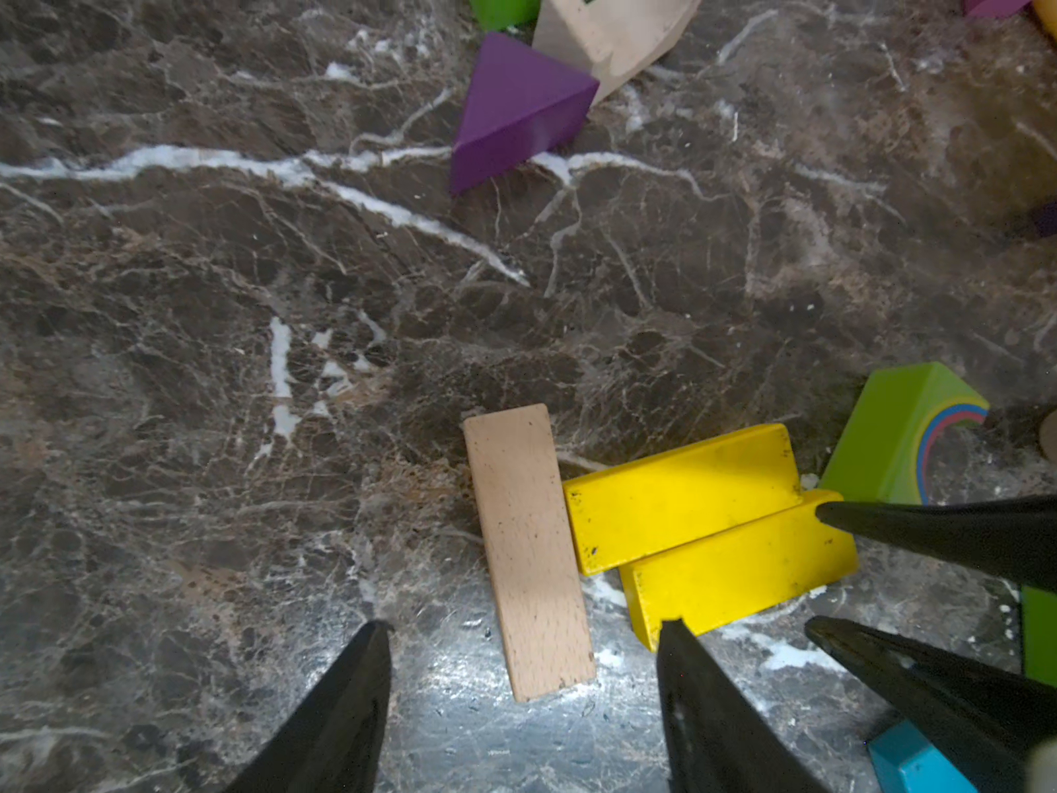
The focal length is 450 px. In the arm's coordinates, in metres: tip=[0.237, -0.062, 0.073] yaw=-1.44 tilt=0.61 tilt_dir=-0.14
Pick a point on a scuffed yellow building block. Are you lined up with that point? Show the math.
Scuffed yellow building block: pixel (647, 505)
Where the gripper would land if lowered vertically: (493, 576)
Offset right in the picture ≈ 0.055 m
Offset up in the picture ≈ 0.020 m
Picture right, in the arm's axes = (cos(yaw), sin(yaw)) = (cos(-1.44), sin(-1.44)) = (0.130, -0.991)
Picture up, in the arm's axes = (-sin(yaw), cos(yaw)) = (0.991, 0.130)
Move = offset right × picture right + offset up × picture up = 0.055 × (0.130, -0.991) + 0.020 × (0.991, 0.130) = (0.027, -0.052) m
Goal = tip + move = (0.237, -0.062) + (0.027, -0.052) = (0.264, -0.114) m
Distance to move = √(0.027² + (-0.052)²) = 0.059 m
Lined up (within 0.02 m)? 0.059 ≥ 0.02, so no
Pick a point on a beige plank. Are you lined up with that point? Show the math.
Beige plank: pixel (533, 566)
Where the gripper would land if lowered vertically: (493, 576)
Offset right in the picture ≈ 0.013 m
Offset up in the picture ≈ 0.002 m
Picture right, in the arm's axes = (cos(yaw), sin(yaw)) = (cos(-1.44), sin(-1.44)) = (0.130, -0.991)
Picture up, in the arm's axes = (-sin(yaw), cos(yaw)) = (0.991, 0.130)
Move = offset right × picture right + offset up × picture up = 0.013 × (0.130, -0.991) + 0.002 × (0.991, 0.130) = (0.004, -0.013) m
Goal = tip + move = (0.237, -0.062) + (0.004, -0.013) = (0.241, -0.075) m
Distance to move = √(0.004² + (-0.013)²) = 0.014 m
Lined up (within 0.02 m)? 0.014 < 0.02, so yes
